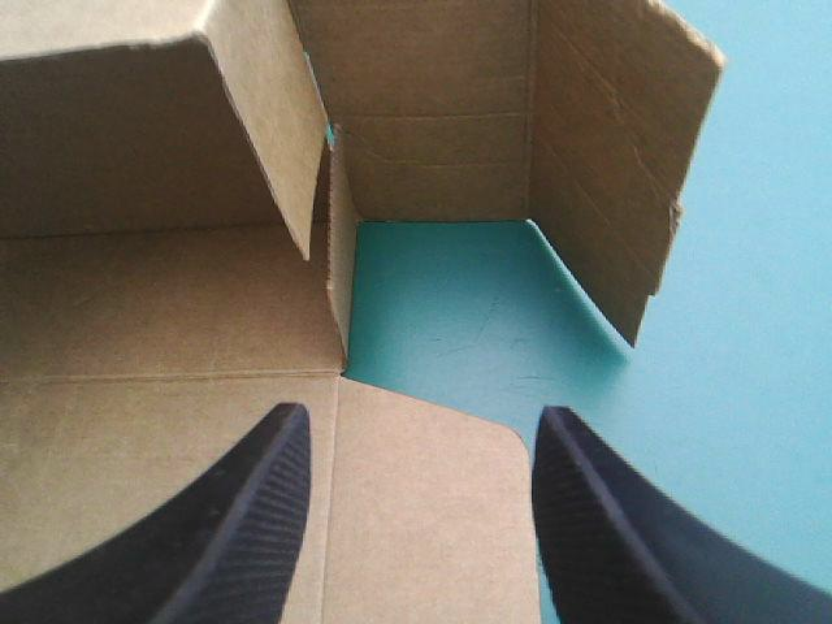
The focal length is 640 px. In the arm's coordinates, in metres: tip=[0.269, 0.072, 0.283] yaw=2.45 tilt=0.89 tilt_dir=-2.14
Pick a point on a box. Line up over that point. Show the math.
Box: at (241, 273)
Spot straight below the gripper: (478, 569)
Offset right in the image ≈ -0.132 m
Offset up in the image ≈ 0.156 m
Image right, in the arm's axes = (cos(yaw), sin(yaw)) = (cos(2.45), sin(2.45)) = (-0.770, 0.638)
Image up, in the arm's axes = (-sin(yaw), cos(yaw)) = (-0.638, -0.770)
Move = offset right × image right + offset up × image up = -0.132 × (-0.770, 0.638) + 0.156 × (-0.638, -0.770) = (0.002, -0.204) m
Goal = tip + move = (0.269, 0.072) + (0.002, -0.204) = (0.271, -0.132) m
Length of the move = √(0.002² + (-0.204)²) = 0.204 m
Already lined up (within 0.02 m)? 0.204 ≥ 0.02, so no
